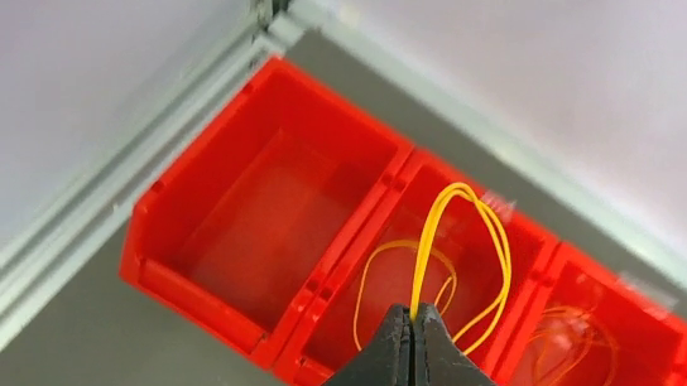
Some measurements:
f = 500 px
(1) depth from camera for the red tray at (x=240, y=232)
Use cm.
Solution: 38.1
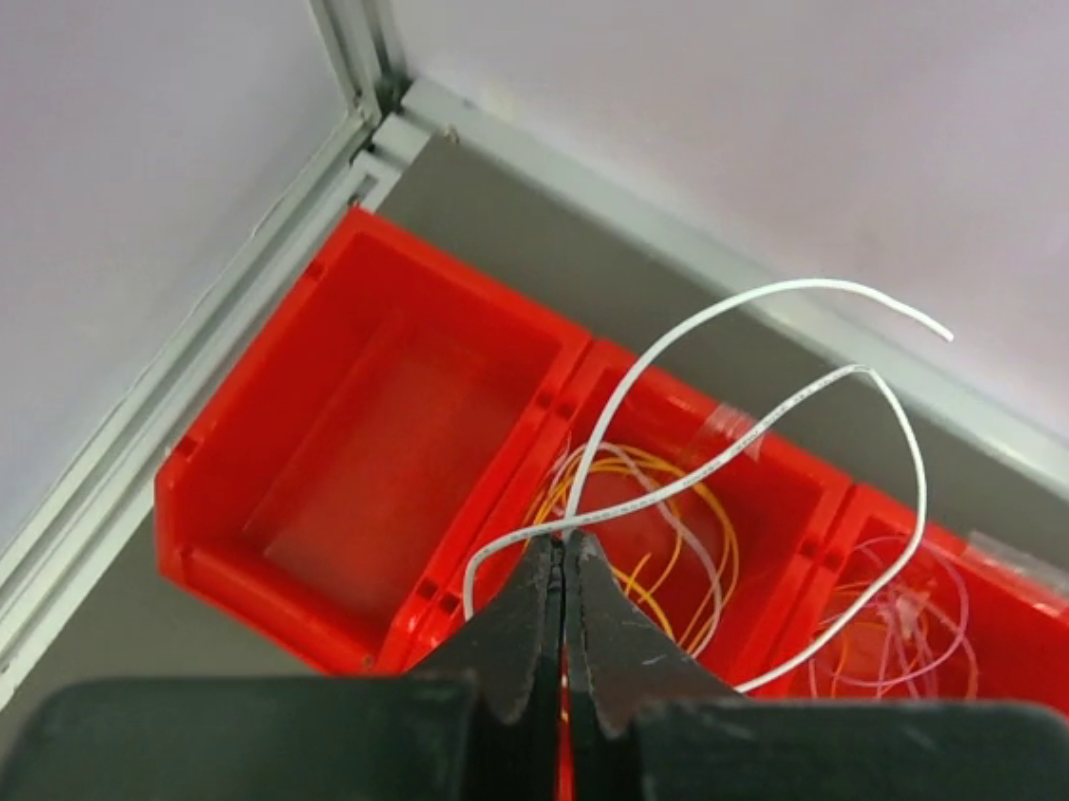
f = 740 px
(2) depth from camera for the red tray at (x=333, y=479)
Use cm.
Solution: 37.0
